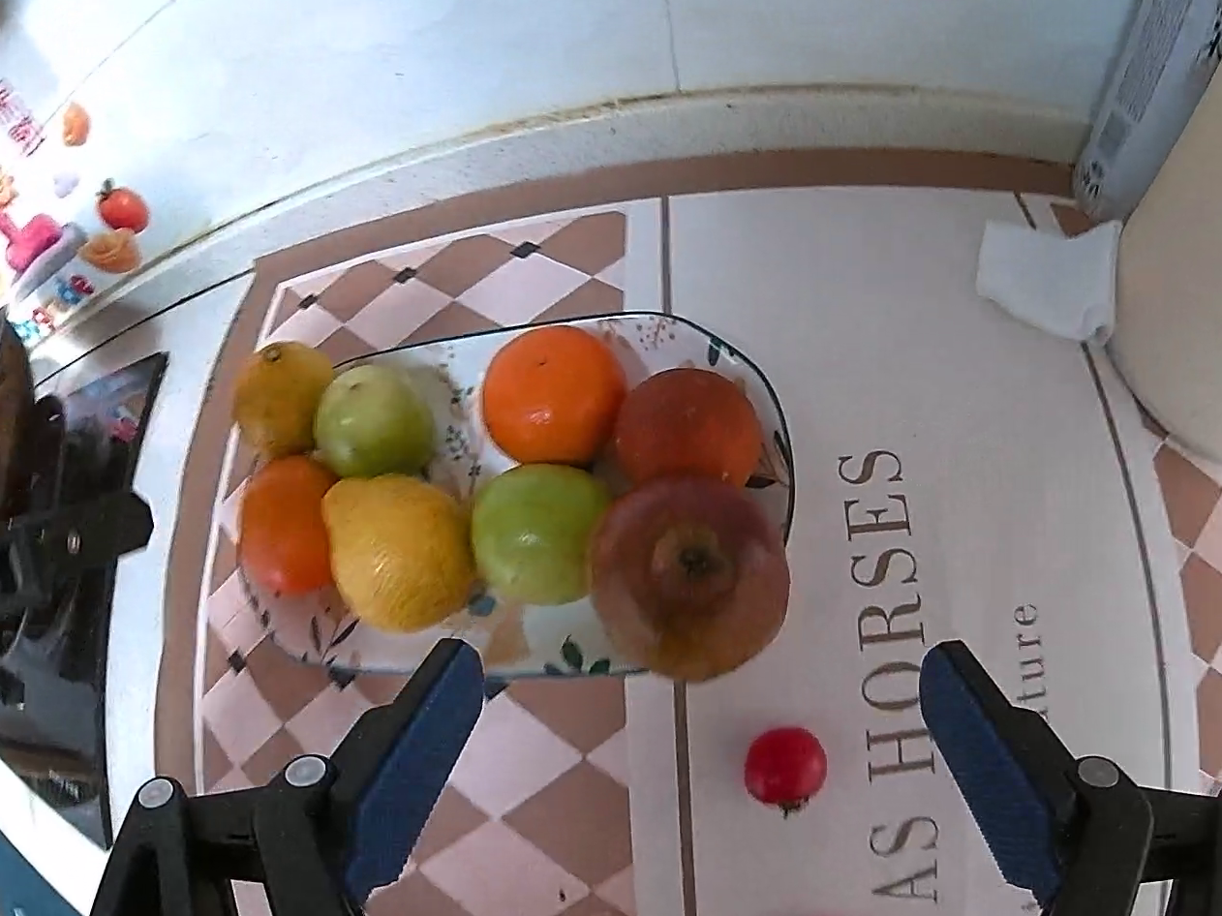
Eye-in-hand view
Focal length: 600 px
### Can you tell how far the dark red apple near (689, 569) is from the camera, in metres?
0.161 metres

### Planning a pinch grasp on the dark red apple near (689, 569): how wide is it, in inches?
2.2 inches

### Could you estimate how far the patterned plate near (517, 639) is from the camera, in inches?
9.0 inches

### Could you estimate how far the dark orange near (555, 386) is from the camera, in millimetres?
222 millimetres

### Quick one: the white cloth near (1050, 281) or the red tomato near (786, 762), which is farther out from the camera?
the white cloth

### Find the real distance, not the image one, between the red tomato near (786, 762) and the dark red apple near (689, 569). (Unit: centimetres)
9.1 centimetres

